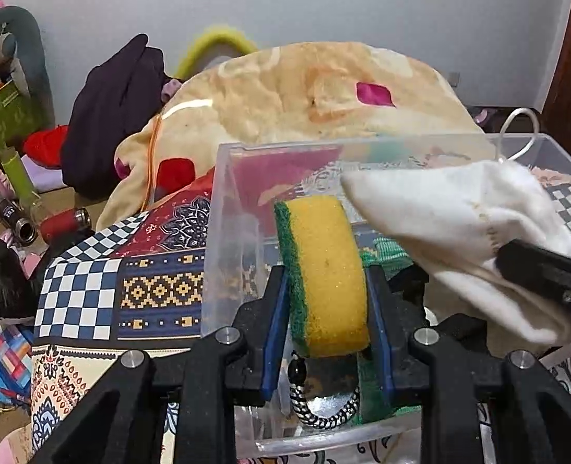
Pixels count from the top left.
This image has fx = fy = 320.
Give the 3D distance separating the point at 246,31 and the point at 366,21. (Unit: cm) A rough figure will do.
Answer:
56
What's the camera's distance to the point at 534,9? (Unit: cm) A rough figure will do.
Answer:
113
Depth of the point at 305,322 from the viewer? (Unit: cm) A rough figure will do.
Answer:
11
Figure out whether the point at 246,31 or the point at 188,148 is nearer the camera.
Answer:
point at 188,148
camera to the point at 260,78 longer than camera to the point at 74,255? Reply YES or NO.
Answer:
YES.
